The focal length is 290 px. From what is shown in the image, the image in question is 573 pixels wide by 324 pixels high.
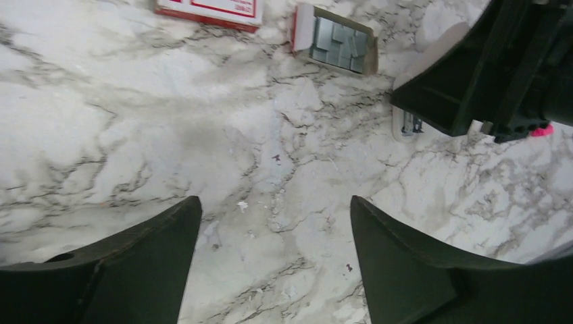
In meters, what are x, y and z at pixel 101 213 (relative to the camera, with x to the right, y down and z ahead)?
(-0.122, 0.031, 0.187)

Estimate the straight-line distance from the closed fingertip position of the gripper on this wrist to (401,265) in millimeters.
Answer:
77

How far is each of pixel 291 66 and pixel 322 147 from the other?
0.07 meters

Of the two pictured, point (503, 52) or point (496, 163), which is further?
point (496, 163)

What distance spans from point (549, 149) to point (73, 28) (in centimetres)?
60.1

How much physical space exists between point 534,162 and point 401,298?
48.6 centimetres

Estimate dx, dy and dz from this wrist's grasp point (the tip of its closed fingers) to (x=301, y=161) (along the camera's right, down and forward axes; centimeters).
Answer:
(1.7, -2.2, 10.1)

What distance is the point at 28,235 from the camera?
17.2cm

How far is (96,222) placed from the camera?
0.613 feet

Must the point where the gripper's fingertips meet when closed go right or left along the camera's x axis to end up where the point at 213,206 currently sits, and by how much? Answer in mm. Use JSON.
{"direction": "left", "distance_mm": 50}

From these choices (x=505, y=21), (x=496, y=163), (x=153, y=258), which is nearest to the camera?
(x=153, y=258)

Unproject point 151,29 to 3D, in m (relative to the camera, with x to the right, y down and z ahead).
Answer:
(-0.089, -0.088, 0.188)

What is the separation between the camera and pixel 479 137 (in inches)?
14.28

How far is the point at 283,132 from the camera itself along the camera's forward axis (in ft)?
0.79

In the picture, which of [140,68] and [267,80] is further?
[267,80]

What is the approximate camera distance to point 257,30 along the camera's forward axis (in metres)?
0.21

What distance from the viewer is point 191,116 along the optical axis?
20.6 centimetres

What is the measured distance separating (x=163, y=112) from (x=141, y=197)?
2.34 inches

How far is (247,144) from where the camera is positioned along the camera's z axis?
0.745 ft

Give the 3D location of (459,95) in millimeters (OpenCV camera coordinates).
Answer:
(125, -52, 214)

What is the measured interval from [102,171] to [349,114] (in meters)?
0.20

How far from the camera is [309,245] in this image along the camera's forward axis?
264 mm

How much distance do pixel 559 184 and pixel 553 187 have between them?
17mm

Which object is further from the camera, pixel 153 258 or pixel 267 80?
pixel 267 80

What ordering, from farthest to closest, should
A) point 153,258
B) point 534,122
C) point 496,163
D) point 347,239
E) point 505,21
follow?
point 496,163, point 347,239, point 534,122, point 505,21, point 153,258

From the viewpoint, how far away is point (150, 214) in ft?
0.66

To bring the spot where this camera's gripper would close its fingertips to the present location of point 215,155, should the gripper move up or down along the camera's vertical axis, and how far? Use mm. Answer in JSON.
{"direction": "up", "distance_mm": 26}
